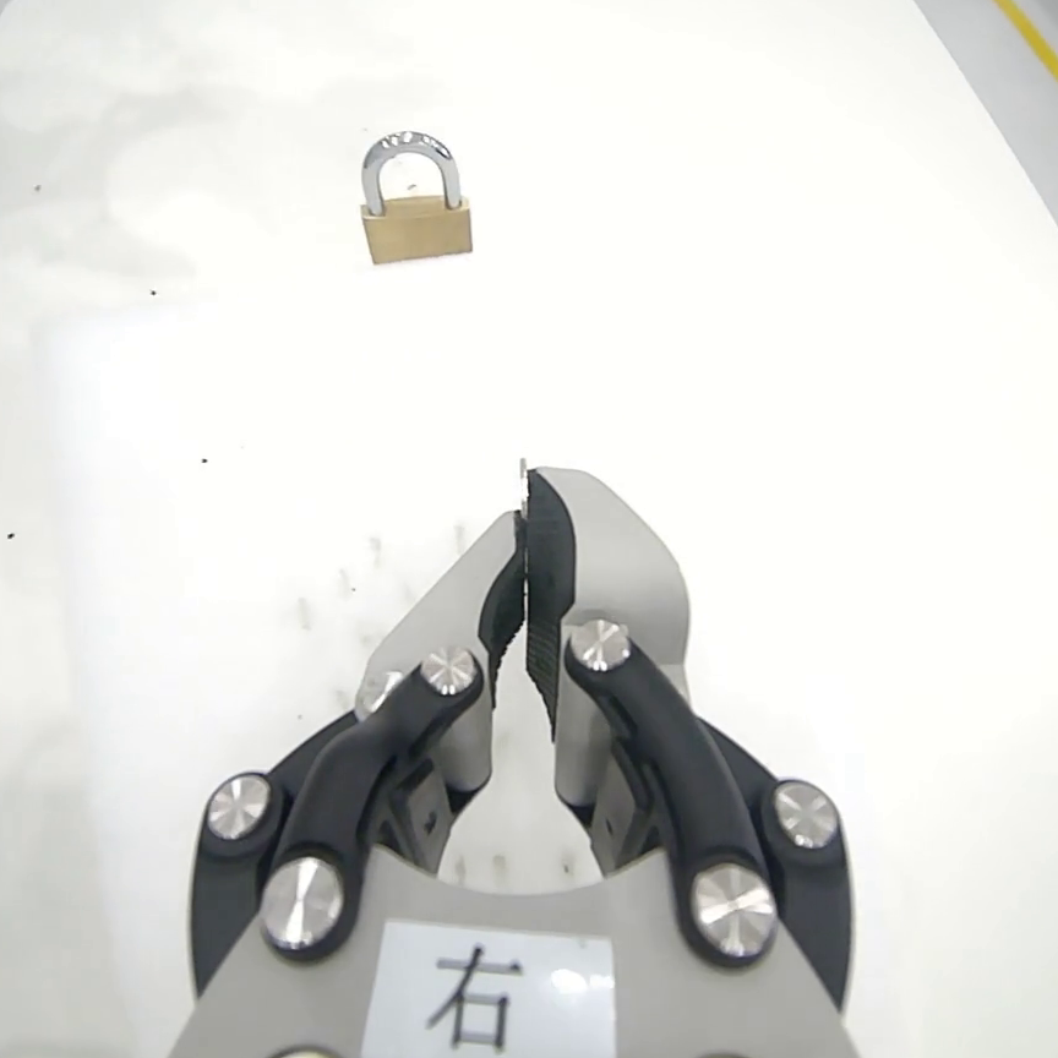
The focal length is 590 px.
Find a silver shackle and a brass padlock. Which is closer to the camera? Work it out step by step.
Silver shackle: pixel (391, 145), depth ≈ 21.2 cm
Brass padlock: pixel (402, 225), depth ≈ 23.9 cm
Depths: 21.2 < 23.9
Answer: silver shackle
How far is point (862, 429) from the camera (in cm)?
24.6
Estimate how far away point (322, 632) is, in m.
0.20
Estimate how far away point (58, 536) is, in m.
0.21
